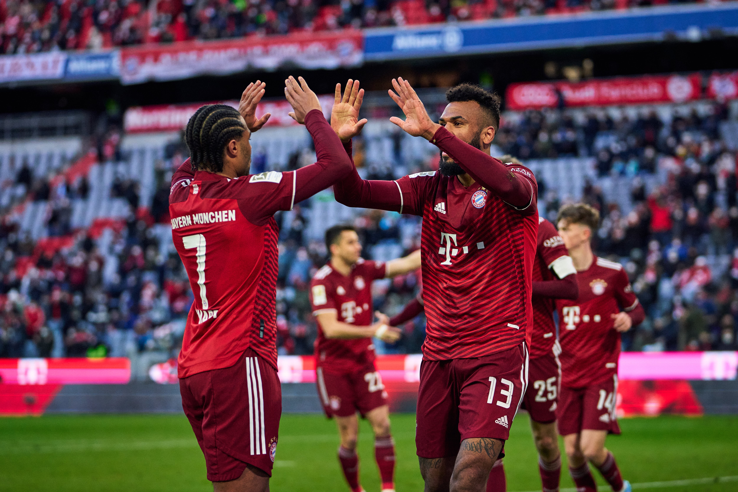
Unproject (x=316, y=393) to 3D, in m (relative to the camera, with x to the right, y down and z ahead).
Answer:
(-1.17, 3.30, 17.81)

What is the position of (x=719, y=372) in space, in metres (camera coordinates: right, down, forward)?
(6.91, 2.49, 15.77)

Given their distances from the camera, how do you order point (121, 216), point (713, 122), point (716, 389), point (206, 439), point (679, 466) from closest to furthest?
1. point (206, 439)
2. point (679, 466)
3. point (716, 389)
4. point (713, 122)
5. point (121, 216)

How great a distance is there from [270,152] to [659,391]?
19.4 metres

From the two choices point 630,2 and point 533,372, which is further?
point 630,2

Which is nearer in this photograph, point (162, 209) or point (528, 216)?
point (528, 216)

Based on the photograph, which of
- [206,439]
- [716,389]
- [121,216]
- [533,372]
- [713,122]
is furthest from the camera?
[121,216]

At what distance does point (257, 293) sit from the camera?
4.30m

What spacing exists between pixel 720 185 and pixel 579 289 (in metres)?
16.8

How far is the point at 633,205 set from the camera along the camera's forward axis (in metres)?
23.0

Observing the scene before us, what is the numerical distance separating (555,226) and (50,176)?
93.8ft

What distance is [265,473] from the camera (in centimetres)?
416

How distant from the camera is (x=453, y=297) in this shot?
4.71m

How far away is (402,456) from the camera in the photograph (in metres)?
12.0

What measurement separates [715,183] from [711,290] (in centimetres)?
462

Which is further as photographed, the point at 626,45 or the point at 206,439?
the point at 626,45

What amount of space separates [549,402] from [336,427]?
401 inches

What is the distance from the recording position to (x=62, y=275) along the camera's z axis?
26.3m

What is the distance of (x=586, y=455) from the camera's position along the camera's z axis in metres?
7.05

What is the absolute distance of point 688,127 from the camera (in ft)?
83.7

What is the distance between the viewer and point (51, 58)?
33.6 m

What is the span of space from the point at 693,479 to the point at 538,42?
21903 mm

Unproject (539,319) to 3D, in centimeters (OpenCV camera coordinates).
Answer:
(145, 62, 680)
